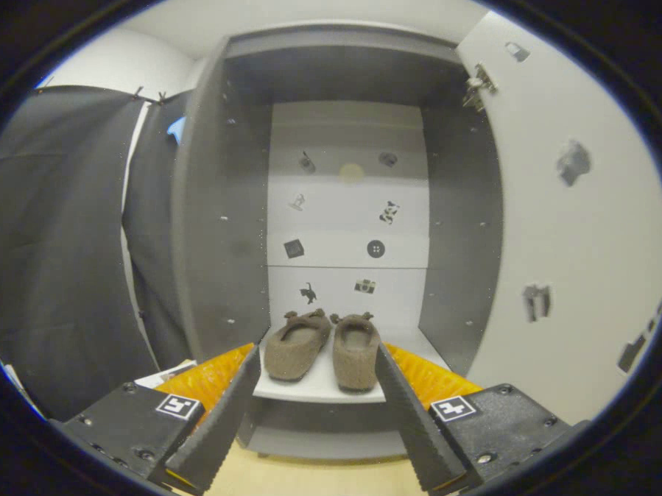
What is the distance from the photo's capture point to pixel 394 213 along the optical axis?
0.516m

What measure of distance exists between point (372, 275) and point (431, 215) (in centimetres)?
20.4

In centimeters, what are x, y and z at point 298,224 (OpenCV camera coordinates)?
(-7.0, -6.1, 52.3)

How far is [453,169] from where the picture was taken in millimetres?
390

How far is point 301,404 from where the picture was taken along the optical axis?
442 mm

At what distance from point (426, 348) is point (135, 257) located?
1.224 meters

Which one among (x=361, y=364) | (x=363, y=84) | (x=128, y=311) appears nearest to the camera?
(x=361, y=364)

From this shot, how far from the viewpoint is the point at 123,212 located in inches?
33.57

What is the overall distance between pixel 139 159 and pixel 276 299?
1111 millimetres

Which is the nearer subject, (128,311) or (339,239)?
(339,239)

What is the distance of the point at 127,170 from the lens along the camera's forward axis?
838mm

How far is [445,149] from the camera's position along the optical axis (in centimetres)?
41.1

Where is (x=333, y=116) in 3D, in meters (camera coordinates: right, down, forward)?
(0.012, -0.364, 0.502)

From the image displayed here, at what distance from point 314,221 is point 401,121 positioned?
36.5cm

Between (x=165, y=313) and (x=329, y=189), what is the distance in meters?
0.979

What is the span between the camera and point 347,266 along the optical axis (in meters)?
0.528

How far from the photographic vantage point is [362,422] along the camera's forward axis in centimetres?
38.0

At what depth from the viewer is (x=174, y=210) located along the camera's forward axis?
0.804ft

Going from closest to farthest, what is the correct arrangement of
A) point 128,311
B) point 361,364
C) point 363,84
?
1. point 361,364
2. point 363,84
3. point 128,311

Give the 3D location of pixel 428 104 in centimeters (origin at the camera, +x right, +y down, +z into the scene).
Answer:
(23.8, -39.8, 44.4)

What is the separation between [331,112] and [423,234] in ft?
1.311

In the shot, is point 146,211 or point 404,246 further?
point 146,211
